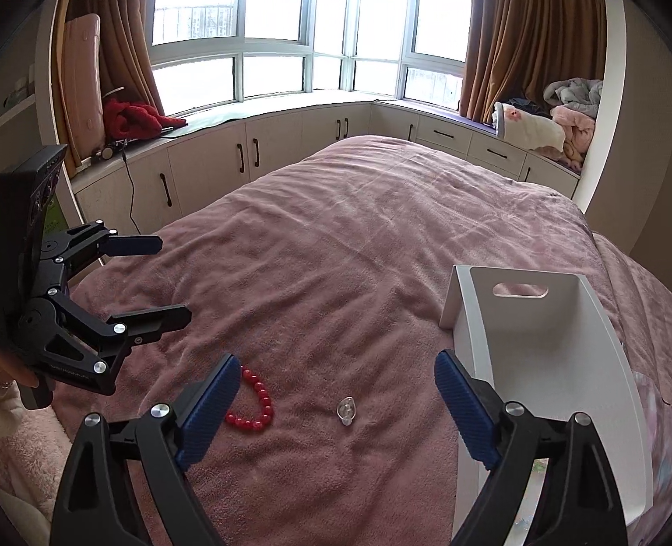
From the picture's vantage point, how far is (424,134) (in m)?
1.509

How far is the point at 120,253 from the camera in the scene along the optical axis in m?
0.176

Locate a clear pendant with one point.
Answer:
[346,409]

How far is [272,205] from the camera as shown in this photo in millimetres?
481

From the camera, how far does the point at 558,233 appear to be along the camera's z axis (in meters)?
0.416

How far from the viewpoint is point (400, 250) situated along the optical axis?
40.8cm

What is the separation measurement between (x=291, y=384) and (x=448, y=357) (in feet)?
0.637

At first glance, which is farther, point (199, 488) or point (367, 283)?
point (367, 283)

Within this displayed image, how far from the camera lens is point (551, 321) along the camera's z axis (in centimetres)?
26.7

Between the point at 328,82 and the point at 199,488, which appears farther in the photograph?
the point at 328,82

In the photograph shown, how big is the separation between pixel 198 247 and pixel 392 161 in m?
0.526

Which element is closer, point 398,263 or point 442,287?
point 442,287

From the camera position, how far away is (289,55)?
1513mm

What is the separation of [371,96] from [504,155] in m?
1.222

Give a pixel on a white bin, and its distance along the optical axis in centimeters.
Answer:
(536, 351), 26.8 centimeters

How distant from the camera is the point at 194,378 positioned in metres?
0.249

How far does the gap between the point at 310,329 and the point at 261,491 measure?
187mm

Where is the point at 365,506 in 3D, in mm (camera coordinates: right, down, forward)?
(25, 203, 167)

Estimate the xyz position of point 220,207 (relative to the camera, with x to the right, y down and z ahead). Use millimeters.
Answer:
(-232, -133, 497)
